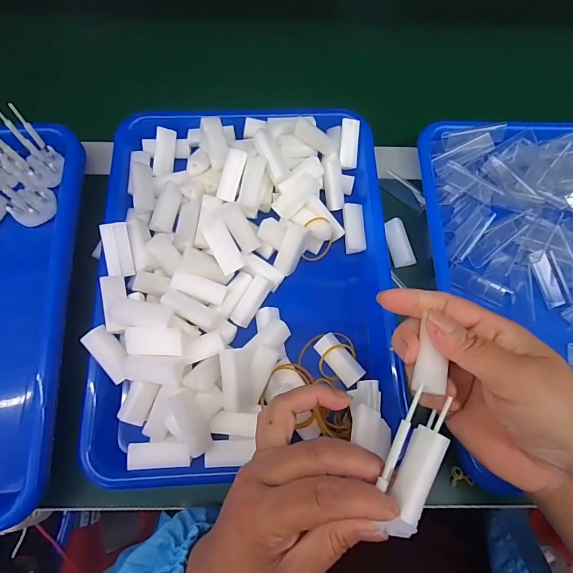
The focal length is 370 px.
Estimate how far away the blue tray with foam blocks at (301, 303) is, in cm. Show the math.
Edge pixels: (223, 111), (223, 483)
Physical size ≈ 32.6 cm
Size in pixels = 483 - 111 = 372 px
Depth = focal length * physical size / size in pixels = 370 * 32.6 / 372 = 32.4 cm
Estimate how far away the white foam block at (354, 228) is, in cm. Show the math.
Edge pixels: (352, 203), (356, 253)
Physical size ≈ 4.7 cm
Size in pixels = sqrt((356 - 352)^2 + (253 - 203)^2) = 50 px
Depth = focal length * physical size / size in pixels = 370 * 4.7 / 50 = 34.8 cm
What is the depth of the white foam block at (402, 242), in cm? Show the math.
Edge pixels: (389, 219), (406, 266)
Physical size ≈ 4.8 cm
Size in pixels = sqrt((406 - 389)^2 + (266 - 219)^2) = 50 px
Depth = focal length * physical size / size in pixels = 370 * 4.8 / 50 = 35.5 cm
